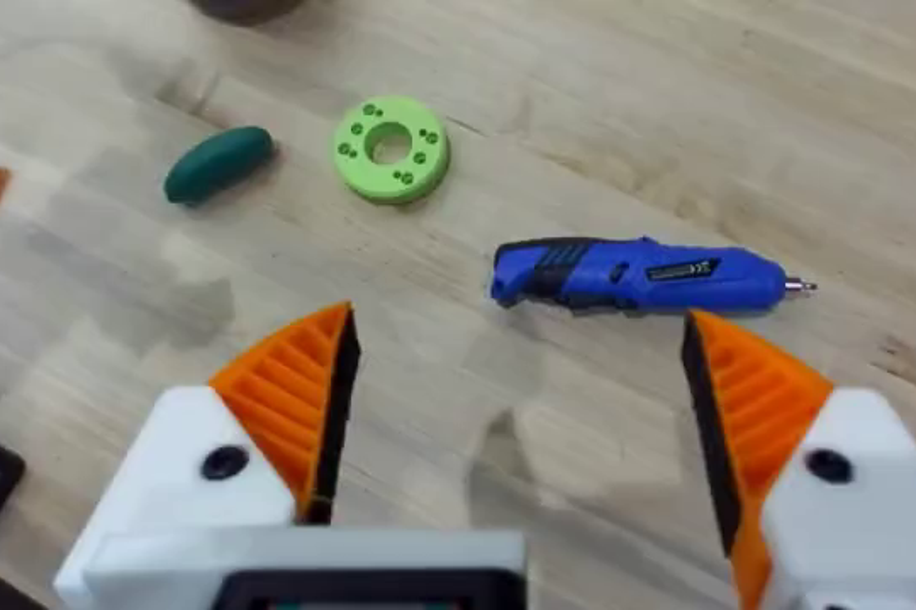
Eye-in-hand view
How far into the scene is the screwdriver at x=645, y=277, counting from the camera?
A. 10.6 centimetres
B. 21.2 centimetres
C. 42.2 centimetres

C.

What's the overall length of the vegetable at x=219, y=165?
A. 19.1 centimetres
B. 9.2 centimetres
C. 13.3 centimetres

B.

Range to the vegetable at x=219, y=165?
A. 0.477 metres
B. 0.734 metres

A.

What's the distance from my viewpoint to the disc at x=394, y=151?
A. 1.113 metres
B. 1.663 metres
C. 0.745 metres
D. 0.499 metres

D.

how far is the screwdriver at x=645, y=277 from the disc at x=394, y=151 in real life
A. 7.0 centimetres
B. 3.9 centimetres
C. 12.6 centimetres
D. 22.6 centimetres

D.

